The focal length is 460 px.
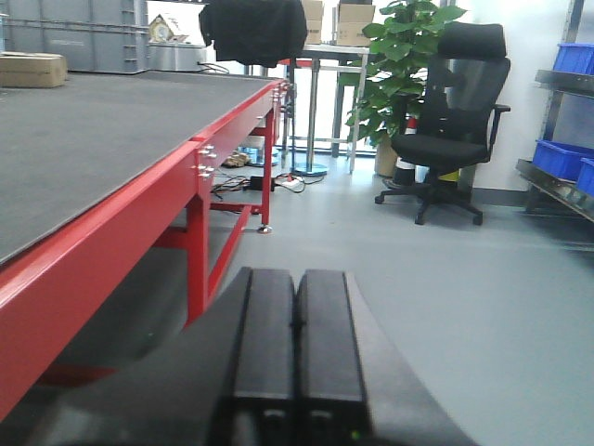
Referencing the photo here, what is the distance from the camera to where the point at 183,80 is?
226.6 cm

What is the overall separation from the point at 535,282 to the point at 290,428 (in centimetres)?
233.7

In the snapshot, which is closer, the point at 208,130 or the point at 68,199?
the point at 68,199

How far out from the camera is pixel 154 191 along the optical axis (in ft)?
2.414

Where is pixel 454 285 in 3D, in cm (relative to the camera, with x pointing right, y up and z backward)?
(73.2, -38.0, -202.8)

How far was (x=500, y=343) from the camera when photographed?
64.60 inches

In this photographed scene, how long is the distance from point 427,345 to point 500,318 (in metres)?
0.394

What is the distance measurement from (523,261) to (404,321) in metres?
0.935

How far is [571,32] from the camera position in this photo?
8.833 feet

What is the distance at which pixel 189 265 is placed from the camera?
1046 millimetres

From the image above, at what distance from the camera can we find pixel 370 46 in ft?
11.150

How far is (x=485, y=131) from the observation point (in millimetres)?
2869

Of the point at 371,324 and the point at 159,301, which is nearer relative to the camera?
the point at 371,324

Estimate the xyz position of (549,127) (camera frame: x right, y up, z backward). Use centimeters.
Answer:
(161.6, 44.6, -285.1)

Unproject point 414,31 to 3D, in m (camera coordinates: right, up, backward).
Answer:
(0.914, 1.230, -3.349)

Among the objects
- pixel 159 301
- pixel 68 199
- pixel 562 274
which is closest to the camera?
pixel 68 199

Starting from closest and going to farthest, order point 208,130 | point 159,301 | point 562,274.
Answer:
1. point 208,130
2. point 159,301
3. point 562,274

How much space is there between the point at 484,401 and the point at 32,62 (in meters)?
1.516

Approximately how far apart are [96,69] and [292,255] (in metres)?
1.316

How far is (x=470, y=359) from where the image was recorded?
1.545 m

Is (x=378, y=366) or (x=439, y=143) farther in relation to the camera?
(x=439, y=143)

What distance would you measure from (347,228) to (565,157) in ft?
3.978

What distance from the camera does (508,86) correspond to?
2900 mm
